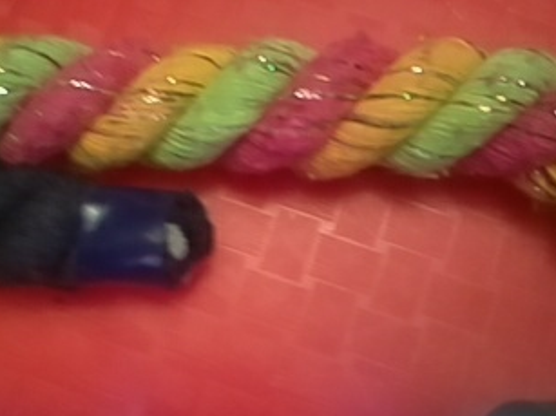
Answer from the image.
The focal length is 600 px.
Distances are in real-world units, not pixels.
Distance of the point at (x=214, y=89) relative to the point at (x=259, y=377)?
Looks like 4.0 cm.
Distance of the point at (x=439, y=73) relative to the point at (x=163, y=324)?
Looks like 5.0 cm.
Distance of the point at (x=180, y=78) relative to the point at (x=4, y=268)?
Looks like 3.4 cm.
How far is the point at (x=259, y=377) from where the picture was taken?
Roughly 8.3 cm.
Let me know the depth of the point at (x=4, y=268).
Depth: 7.6 cm.
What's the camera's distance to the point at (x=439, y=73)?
7.8 cm.
